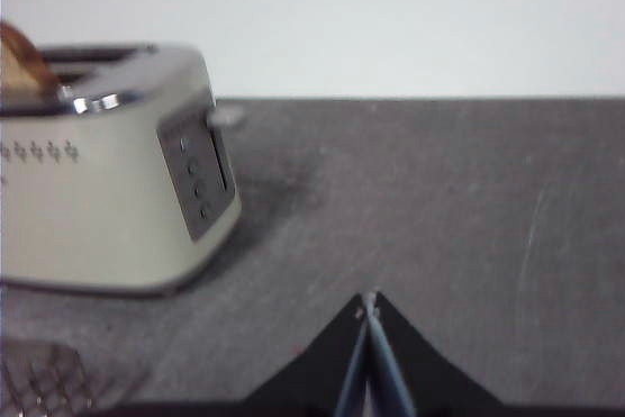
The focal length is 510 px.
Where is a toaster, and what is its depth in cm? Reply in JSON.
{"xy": [107, 165], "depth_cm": 35.0}
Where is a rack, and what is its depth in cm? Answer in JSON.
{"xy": [35, 397], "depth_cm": 34.8}
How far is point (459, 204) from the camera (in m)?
0.522
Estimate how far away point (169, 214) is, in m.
0.389
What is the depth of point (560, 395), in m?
0.323
